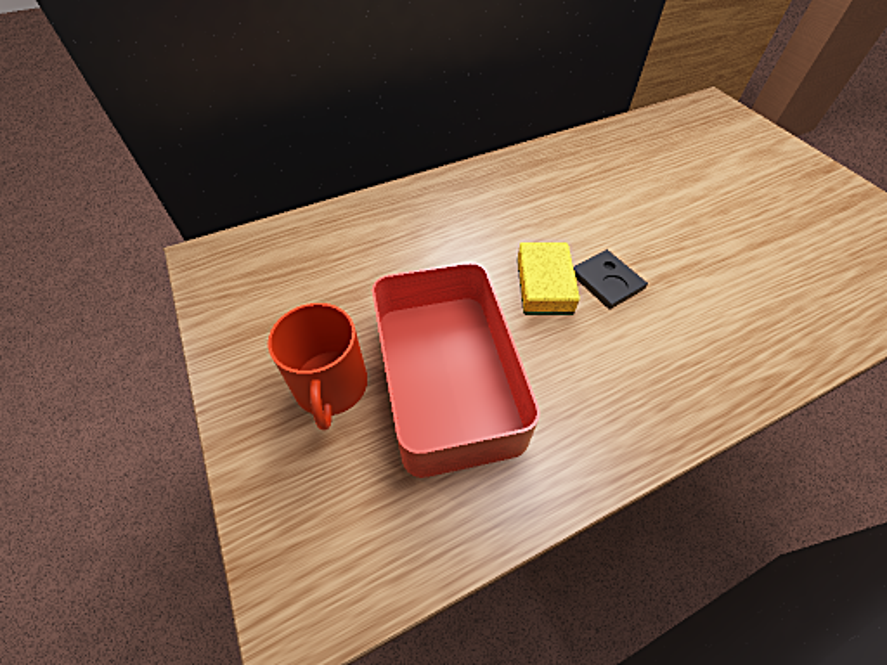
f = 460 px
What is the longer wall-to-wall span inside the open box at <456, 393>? 0.219 meters
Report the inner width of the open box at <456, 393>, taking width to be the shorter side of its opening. 0.134 meters
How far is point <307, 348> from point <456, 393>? 0.182 meters
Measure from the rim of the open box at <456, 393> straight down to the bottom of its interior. 0.067 meters
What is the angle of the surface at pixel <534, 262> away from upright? 90°
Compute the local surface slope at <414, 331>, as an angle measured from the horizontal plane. 0°
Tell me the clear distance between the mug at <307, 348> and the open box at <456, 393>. 0.023 meters
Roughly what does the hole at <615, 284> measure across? 0.034 meters
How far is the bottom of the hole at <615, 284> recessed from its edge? 0.004 meters
